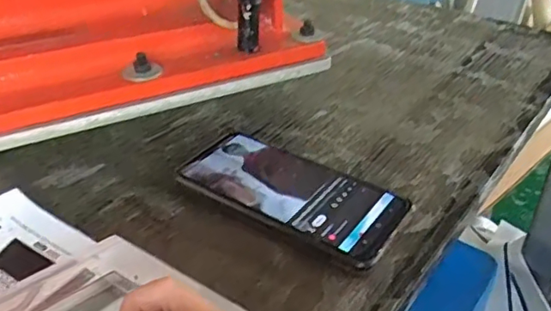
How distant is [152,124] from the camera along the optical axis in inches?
19.66

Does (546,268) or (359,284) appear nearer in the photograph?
(359,284)

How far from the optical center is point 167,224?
1.250ft

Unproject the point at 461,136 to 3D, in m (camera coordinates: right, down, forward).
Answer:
(0.159, -0.017, 0.474)

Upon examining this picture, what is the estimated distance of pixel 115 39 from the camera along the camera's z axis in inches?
17.28

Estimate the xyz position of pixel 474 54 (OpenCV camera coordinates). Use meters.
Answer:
(0.219, -0.111, 0.612)

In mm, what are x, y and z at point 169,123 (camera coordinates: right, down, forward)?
(-95, -29, 500)

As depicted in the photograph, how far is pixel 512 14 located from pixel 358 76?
2.36 m

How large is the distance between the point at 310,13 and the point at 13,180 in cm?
44.2

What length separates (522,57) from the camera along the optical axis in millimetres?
602

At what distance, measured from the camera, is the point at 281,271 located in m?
0.34

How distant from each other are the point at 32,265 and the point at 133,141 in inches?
6.16

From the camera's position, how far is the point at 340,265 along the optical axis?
34.2 cm

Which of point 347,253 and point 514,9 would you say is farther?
point 514,9

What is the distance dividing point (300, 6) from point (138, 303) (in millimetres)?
578

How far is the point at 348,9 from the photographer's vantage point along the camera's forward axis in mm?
729

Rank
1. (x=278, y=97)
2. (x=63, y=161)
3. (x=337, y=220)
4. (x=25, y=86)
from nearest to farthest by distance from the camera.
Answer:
(x=337, y=220), (x=25, y=86), (x=63, y=161), (x=278, y=97)

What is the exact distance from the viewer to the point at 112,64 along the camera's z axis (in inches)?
16.87

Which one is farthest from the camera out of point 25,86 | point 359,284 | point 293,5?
point 293,5

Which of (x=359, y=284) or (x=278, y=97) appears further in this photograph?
(x=278, y=97)

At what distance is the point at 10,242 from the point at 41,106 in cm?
10.0

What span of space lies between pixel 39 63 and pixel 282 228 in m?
0.22

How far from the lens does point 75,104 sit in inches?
16.10
